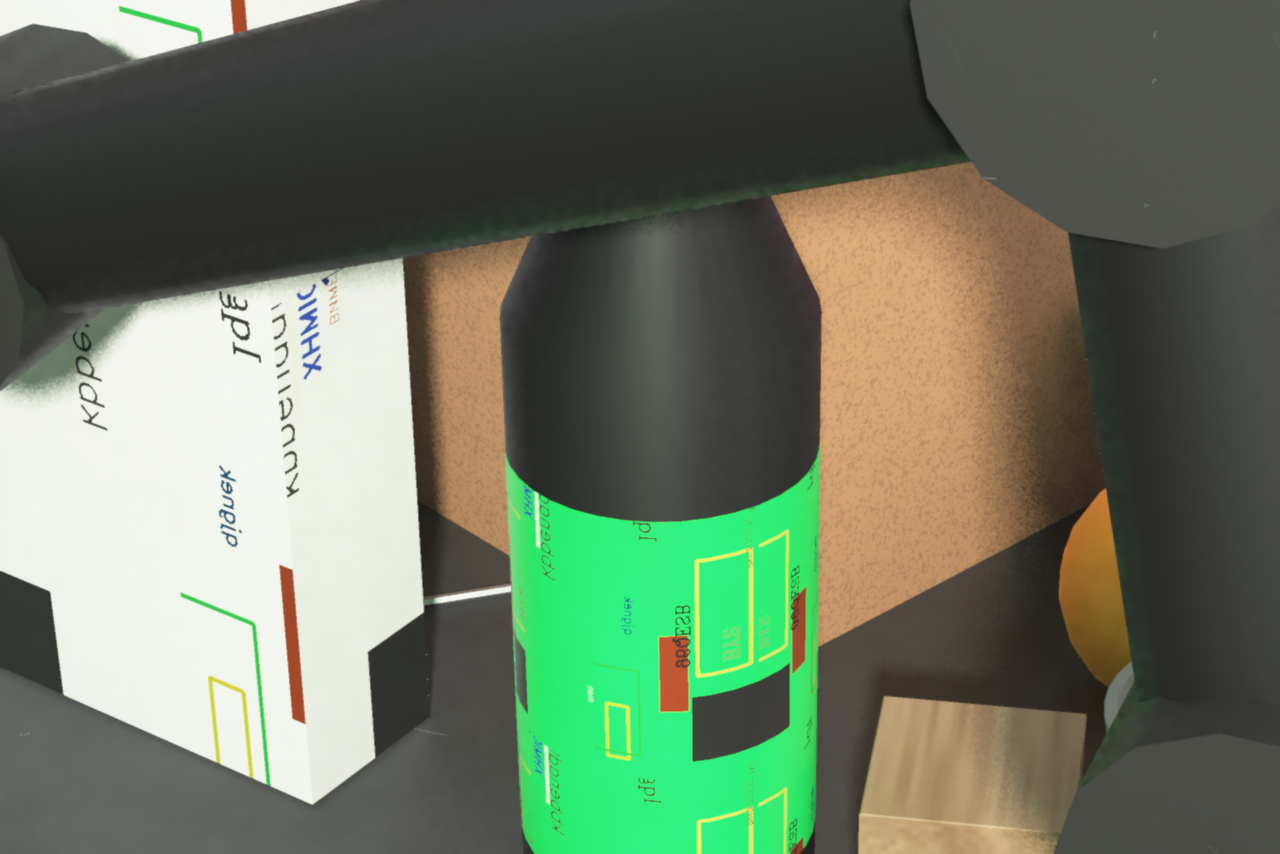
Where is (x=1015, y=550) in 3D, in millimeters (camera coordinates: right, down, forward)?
(120, 39, 990)

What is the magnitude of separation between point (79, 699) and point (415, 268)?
171 millimetres

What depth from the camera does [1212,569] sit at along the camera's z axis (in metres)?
0.51

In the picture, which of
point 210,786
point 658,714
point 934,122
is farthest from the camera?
point 210,786

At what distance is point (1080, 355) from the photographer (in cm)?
98.1

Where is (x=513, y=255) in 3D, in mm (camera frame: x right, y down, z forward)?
(-38, -52, 934)

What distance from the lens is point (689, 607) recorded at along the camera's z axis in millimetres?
729

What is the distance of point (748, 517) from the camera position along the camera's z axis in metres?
0.72

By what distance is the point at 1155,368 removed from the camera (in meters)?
0.50

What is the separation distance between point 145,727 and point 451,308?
0.16 m

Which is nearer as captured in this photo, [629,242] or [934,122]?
[934,122]

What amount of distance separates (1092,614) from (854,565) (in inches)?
3.43

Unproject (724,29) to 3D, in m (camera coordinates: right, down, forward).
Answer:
(0.014, -0.067, 0.525)

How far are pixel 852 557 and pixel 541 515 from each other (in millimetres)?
226

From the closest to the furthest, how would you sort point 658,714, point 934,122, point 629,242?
point 934,122
point 629,242
point 658,714

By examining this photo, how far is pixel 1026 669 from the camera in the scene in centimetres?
93.1

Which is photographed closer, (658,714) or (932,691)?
(658,714)

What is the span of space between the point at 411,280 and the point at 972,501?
0.19m

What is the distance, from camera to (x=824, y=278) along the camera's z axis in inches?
34.76

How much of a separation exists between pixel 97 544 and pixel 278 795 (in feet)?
0.29

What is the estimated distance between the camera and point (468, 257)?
3.125ft

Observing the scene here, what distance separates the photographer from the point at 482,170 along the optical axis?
577 mm
